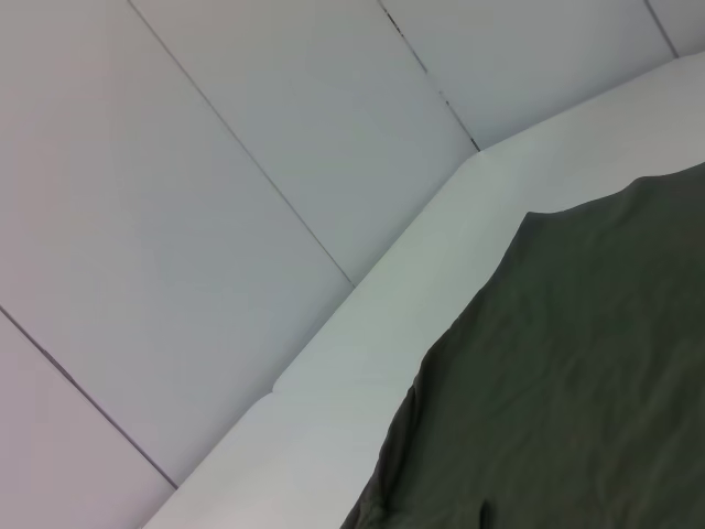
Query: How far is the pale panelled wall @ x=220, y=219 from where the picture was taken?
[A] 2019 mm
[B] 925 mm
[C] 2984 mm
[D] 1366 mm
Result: [B]
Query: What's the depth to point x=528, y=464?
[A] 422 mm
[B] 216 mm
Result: [A]
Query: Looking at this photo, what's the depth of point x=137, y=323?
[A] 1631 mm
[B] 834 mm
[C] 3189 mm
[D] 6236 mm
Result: [B]
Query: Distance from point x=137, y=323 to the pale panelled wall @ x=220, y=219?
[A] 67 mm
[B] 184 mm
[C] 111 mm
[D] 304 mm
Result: [B]
